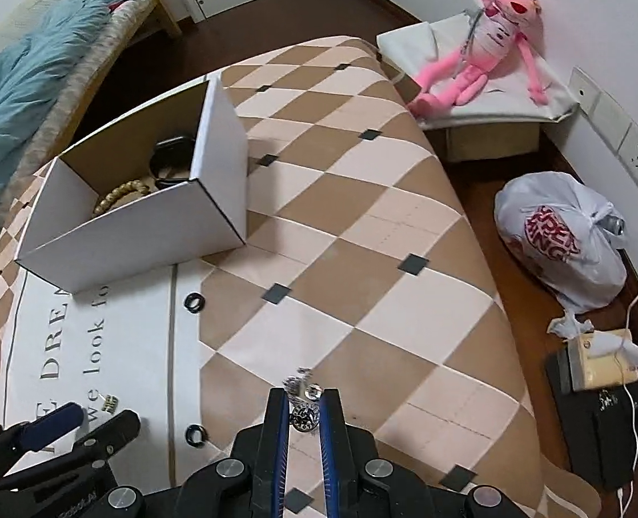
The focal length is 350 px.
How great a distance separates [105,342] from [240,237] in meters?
0.129

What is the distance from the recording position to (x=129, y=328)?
223 mm

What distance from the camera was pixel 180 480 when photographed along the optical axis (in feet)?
0.533

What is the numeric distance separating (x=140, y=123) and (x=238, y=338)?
0.202m

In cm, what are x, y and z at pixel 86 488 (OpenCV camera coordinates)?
(-9.7, 9.2, 9.9)

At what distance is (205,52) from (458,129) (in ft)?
4.741

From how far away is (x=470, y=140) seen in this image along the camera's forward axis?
0.648 meters

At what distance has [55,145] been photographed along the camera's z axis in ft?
1.963

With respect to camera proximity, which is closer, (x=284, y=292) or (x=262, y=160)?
(x=284, y=292)

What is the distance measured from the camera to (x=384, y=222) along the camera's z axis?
0.218 metres

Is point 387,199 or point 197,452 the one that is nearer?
point 197,452

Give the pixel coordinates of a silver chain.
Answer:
(304, 413)

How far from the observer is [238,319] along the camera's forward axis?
20.7 centimetres

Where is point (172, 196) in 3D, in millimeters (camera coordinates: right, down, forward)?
(-80, -37, 181)

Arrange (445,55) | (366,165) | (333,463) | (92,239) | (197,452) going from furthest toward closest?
(445,55) > (366,165) > (92,239) > (197,452) > (333,463)

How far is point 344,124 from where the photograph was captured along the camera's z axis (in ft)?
0.902

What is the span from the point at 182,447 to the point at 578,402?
24.45 inches

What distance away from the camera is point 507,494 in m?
0.125
